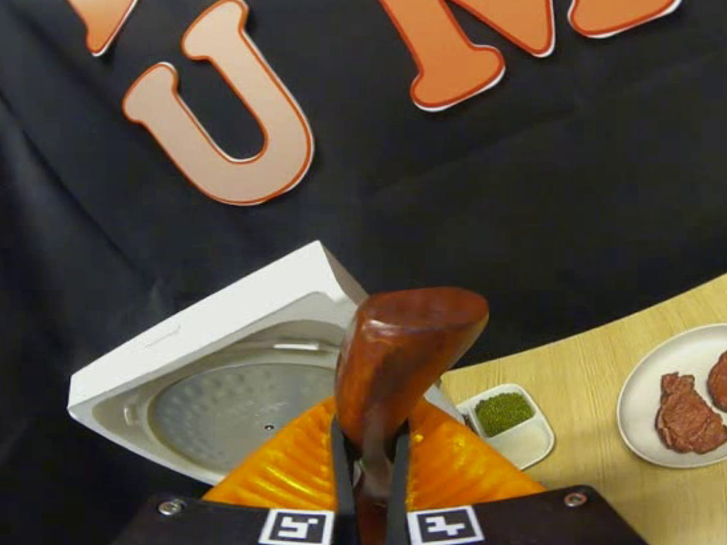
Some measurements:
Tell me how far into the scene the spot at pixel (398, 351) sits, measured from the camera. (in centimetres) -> 8.8
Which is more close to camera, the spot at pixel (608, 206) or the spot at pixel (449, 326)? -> spot at pixel (449, 326)
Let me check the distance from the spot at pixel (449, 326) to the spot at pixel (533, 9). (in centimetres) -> 46.7
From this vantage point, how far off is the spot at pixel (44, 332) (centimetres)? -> 83.0
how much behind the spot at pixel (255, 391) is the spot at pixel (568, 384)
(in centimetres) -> 25.8
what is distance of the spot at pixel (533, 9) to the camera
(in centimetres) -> 35.9
